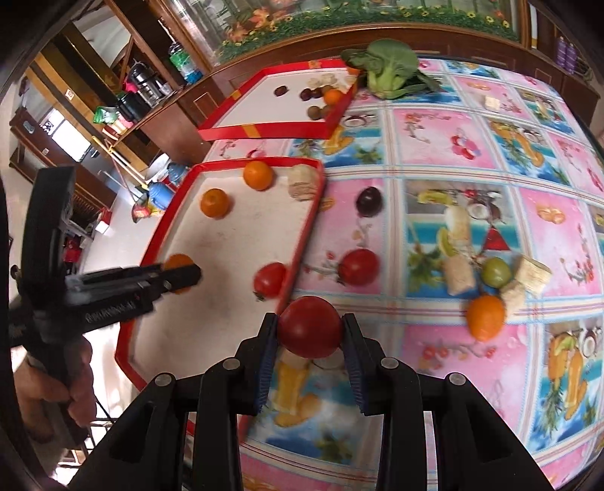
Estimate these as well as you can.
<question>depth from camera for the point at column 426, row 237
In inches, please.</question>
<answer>7.6</answer>
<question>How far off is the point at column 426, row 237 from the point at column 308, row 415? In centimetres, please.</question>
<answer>18.7</answer>
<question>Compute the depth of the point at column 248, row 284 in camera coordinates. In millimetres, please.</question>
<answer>224</answer>
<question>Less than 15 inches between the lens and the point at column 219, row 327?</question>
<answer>yes</answer>
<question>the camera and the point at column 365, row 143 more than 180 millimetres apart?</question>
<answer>yes</answer>
